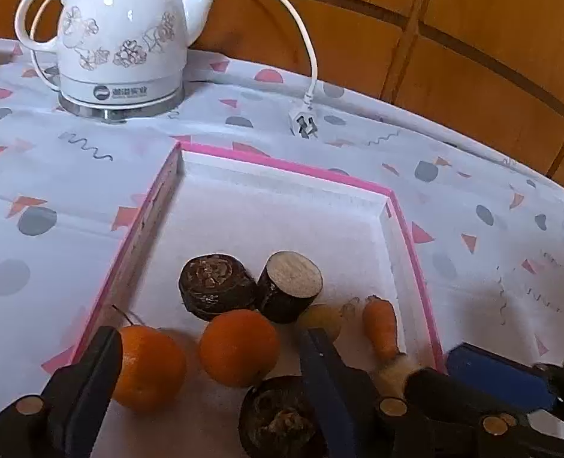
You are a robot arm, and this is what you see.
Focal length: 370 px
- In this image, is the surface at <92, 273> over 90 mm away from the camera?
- yes
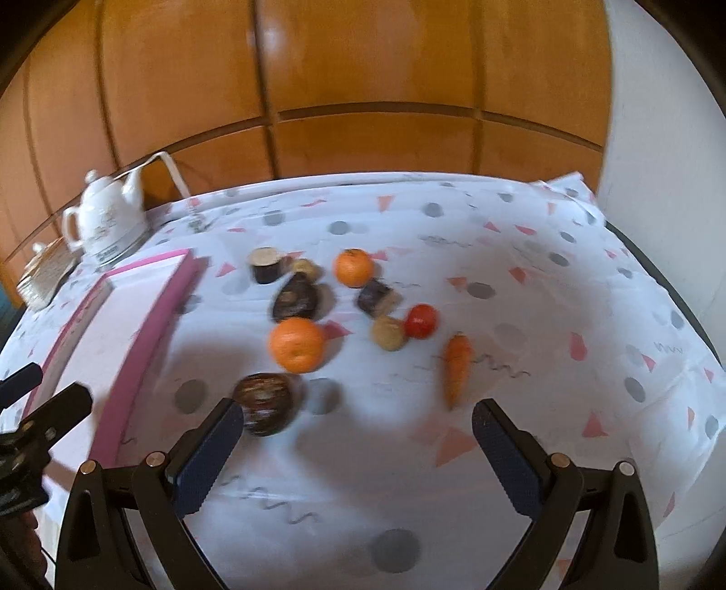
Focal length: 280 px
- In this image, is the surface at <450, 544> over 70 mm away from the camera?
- yes
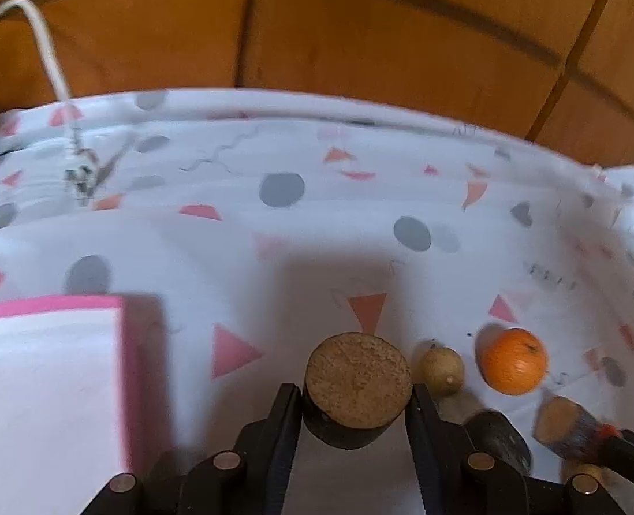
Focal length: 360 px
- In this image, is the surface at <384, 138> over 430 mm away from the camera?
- no
